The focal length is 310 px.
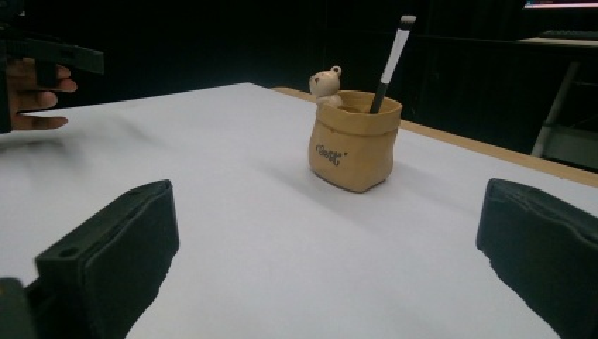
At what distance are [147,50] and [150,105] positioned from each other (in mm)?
686

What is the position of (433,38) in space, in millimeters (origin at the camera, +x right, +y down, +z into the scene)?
(481, -463, 1084)

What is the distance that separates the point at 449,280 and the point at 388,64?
6.05 inches

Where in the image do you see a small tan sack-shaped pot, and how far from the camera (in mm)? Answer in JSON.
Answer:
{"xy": [351, 150], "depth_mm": 270}

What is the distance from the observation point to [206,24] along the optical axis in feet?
3.971

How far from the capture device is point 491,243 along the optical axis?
8.2 centimetres

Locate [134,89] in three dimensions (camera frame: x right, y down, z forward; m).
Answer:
(-0.583, -0.283, 1.087)

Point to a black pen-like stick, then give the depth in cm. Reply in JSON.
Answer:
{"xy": [391, 64], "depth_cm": 22.2}

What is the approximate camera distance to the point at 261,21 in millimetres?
1398

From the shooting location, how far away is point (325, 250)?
220 mm

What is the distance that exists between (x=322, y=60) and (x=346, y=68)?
132 mm

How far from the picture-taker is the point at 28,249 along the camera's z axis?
213 mm

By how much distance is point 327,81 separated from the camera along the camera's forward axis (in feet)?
0.893

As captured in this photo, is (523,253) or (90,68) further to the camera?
(90,68)

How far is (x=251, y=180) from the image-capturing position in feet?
1.012

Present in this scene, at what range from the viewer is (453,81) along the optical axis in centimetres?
191.1

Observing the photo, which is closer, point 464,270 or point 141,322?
point 141,322

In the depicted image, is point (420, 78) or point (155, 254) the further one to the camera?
point (420, 78)

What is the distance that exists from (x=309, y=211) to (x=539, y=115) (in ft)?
6.397
